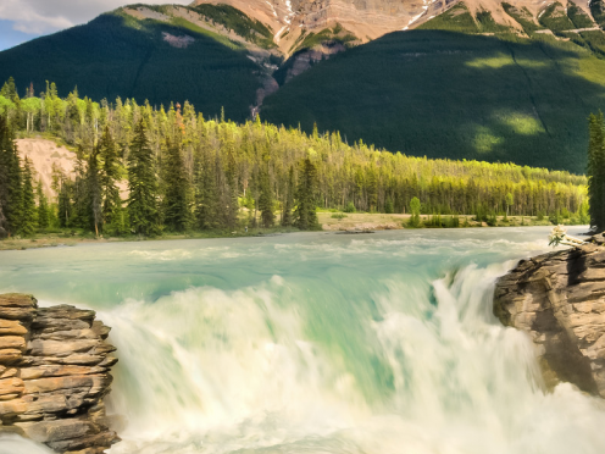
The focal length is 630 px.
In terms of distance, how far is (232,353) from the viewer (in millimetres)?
21148

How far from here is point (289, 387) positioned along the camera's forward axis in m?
20.5

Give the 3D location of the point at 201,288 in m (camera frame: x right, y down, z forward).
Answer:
(-3.28, 2.12, 24.53)

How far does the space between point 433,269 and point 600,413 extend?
1059cm

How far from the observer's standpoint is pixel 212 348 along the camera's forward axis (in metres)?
21.1

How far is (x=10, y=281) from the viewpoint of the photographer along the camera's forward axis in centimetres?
3242

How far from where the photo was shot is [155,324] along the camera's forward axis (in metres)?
21.8

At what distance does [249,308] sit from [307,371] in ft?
10.9

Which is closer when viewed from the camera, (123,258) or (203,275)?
(203,275)

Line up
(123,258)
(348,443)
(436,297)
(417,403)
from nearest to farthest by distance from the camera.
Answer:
(348,443) → (417,403) → (436,297) → (123,258)

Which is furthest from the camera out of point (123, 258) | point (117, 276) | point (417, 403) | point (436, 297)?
point (123, 258)

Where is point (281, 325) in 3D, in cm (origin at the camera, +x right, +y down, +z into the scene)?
(-45, 326, 2257)

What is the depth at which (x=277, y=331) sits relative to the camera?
22.3 metres

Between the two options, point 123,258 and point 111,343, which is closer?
point 111,343

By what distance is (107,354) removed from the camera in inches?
737

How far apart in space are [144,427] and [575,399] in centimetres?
1425

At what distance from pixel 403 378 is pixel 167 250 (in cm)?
3973

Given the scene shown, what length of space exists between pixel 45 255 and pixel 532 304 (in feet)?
146

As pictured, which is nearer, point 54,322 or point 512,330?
point 54,322

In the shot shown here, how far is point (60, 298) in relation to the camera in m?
24.0

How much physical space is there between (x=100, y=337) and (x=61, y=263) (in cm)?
2884

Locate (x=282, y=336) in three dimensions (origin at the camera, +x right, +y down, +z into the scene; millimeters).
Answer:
(-393, 3560, 22117)

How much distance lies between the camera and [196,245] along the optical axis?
220 ft
